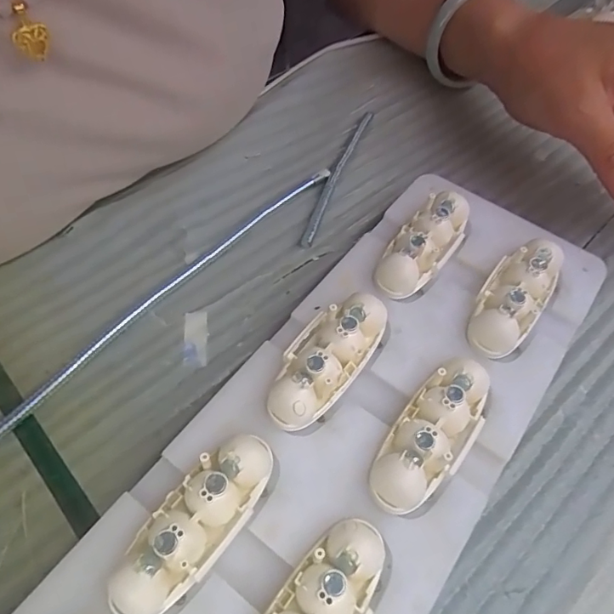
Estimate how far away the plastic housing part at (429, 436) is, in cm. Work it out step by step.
Opposite edges: (478, 363), (385, 510)
Physical size ~ 6.1 cm
Size in the image = sqrt((478 - 385)**2 + (510 - 363)**2) = 174 px
Focal length ~ 510 px
Distance from the camera = focal length * physical size / size in the image = 510 * 6.1 / 174 = 17.9 cm
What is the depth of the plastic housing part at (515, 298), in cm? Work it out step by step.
Opposite edges: (550, 240), (479, 352)
Physical size ~ 5.5 cm
Size in the image = sqrt((550 - 479)**2 + (352 - 240)**2) = 133 px
Distance from the camera = focal length * physical size / size in the image = 510 * 5.5 / 133 = 21.1 cm
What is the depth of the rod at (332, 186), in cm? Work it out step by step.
Opposite edges: (366, 112), (302, 246)
Physical size ~ 8.3 cm
Size in the image = sqrt((366 - 302)**2 + (246 - 112)**2) = 148 px
Distance from the camera = focal length * physical size / size in the image = 510 * 8.3 / 148 = 28.6 cm
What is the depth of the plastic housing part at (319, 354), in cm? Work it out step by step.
Opposite edges: (375, 296), (274, 422)
Physical size ~ 6.1 cm
Size in the image = sqrt((375 - 274)**2 + (422 - 296)**2) = 161 px
Distance from the camera = focal length * physical size / size in the image = 510 * 6.1 / 161 = 19.3 cm
